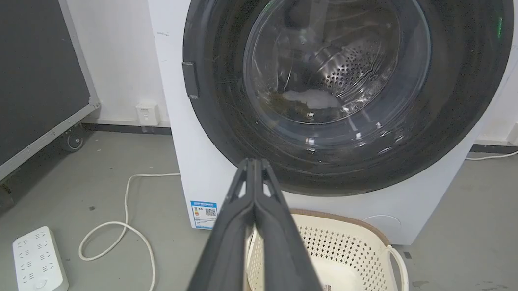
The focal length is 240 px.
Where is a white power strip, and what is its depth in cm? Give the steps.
Pixel: (41, 279)
Endpoints: (16, 277), (61, 263)
Apparent span = √((61 - 16)² + (277 - 263)²) = 47 px
Actual span ≈ 10.9 cm
Distance = focal length · actual span / apparent span = 240 · 10.9 / 47 = 55.7 cm
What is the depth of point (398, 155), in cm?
44.2
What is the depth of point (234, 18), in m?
0.37
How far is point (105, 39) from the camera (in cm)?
96.7
